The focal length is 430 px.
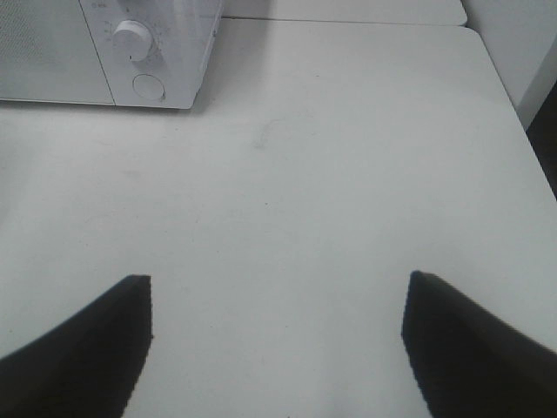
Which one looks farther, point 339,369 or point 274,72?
point 274,72

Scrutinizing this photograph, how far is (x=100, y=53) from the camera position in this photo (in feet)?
1.538

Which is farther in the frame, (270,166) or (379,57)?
(379,57)

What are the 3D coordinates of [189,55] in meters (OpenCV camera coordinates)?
(-0.099, -0.153, 0.486)

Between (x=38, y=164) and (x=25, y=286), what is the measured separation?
6.08 inches

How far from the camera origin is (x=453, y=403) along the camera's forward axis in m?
0.094

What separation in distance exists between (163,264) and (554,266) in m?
0.359

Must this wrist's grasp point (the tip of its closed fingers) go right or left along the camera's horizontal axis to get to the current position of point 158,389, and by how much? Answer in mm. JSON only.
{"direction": "left", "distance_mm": 90}

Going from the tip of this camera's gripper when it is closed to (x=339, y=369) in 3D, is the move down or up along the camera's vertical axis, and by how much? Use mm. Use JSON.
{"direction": "down", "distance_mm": 106}

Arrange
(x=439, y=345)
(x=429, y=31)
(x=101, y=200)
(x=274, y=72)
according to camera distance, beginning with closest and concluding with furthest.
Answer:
(x=439, y=345) → (x=101, y=200) → (x=274, y=72) → (x=429, y=31)

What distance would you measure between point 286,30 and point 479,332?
645mm

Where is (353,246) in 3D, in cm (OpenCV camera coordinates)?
(7.2, 5.1, 41.4)

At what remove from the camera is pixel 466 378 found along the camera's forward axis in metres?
0.089

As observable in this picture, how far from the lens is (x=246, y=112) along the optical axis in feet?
1.779

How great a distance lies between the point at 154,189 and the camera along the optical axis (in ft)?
1.504

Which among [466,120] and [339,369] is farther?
[466,120]

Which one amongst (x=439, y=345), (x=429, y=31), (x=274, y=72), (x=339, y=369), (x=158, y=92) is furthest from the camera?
(x=429, y=31)

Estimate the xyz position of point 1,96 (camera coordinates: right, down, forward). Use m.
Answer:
(-0.332, -0.115, 0.526)

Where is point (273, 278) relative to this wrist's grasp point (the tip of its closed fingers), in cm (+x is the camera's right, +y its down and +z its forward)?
(-0.4, 4.6, 27.0)

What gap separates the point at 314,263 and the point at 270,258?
1.63 inches

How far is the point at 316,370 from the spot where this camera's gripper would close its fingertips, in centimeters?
24.5

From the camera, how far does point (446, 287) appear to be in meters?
0.107

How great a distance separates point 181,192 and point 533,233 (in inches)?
13.90

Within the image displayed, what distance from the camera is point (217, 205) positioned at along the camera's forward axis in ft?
1.459

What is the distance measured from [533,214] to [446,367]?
41.0 cm

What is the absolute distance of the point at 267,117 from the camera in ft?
1.761

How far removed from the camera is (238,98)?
560 millimetres
